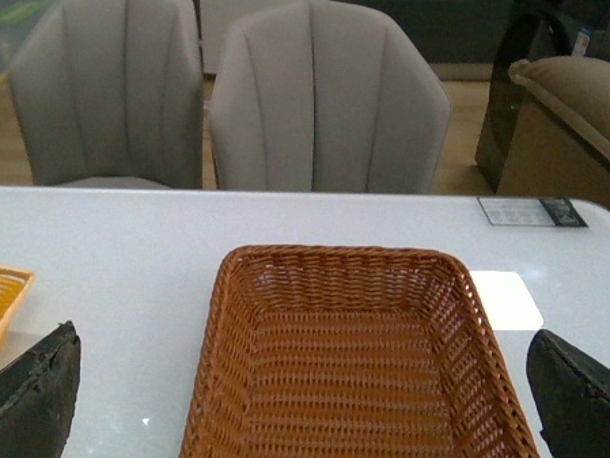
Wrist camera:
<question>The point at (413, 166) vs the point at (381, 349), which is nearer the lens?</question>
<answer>The point at (381, 349) is closer to the camera.</answer>
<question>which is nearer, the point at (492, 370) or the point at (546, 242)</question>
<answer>That would be the point at (492, 370).</answer>
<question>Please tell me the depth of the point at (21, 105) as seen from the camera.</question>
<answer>Depth: 42 in.</answer>
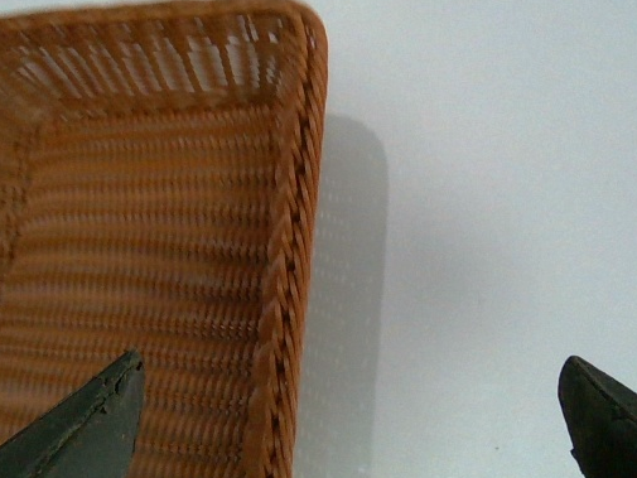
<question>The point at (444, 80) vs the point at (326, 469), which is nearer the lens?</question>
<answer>The point at (326, 469) is closer to the camera.</answer>
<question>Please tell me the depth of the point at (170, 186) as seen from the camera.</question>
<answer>Depth: 13 in.</answer>
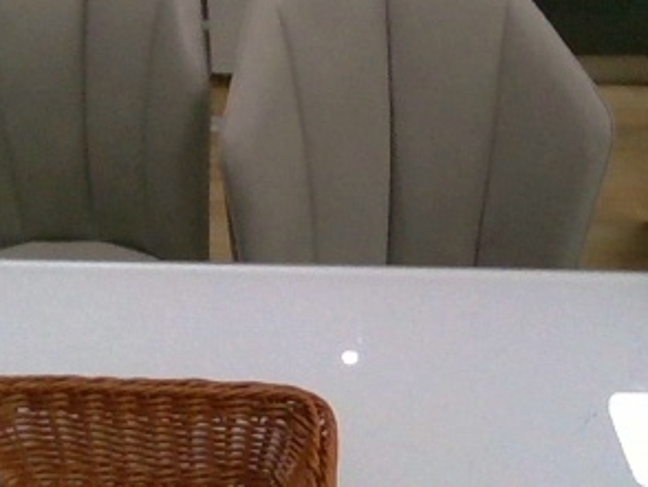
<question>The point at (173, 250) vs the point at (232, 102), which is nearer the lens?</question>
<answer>The point at (232, 102) is closer to the camera.</answer>
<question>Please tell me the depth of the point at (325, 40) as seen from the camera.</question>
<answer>Depth: 39 in.</answer>
